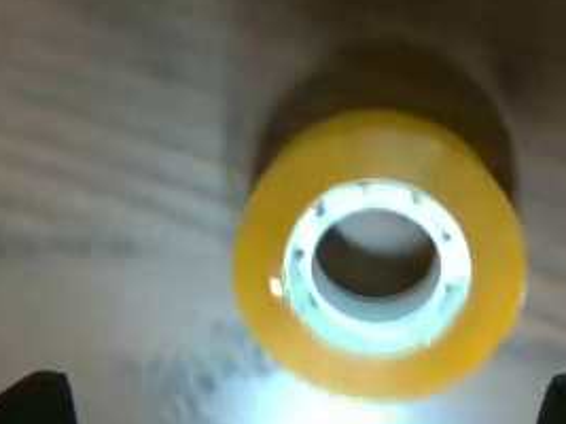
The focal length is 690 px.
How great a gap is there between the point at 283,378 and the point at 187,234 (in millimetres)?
40

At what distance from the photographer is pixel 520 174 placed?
0.456 ft

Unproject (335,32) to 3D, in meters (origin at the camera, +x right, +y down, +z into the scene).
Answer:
(0.011, -0.036, 0.135)

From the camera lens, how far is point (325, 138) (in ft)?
0.411

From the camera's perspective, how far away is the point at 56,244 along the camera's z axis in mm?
157

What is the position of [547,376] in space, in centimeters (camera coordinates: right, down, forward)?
(5.8, 3.6, 15.2)

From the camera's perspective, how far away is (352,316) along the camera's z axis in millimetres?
138

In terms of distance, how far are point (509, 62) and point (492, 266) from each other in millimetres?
40

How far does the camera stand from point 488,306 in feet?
0.426

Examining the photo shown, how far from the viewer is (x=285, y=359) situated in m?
0.139

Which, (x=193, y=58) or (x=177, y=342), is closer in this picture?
(x=193, y=58)

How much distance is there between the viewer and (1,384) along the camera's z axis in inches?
6.72

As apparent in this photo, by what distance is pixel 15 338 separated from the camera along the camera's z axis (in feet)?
0.545

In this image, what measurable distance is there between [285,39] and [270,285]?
4.9 centimetres

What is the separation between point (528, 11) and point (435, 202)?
4.2 cm

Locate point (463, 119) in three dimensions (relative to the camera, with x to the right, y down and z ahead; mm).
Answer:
(36, -19, 137)

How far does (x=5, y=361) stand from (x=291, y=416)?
70 mm

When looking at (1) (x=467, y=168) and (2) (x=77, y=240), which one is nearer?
(1) (x=467, y=168)

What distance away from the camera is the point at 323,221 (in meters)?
0.129

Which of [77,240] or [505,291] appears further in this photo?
[77,240]

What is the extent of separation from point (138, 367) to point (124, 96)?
6.4 cm
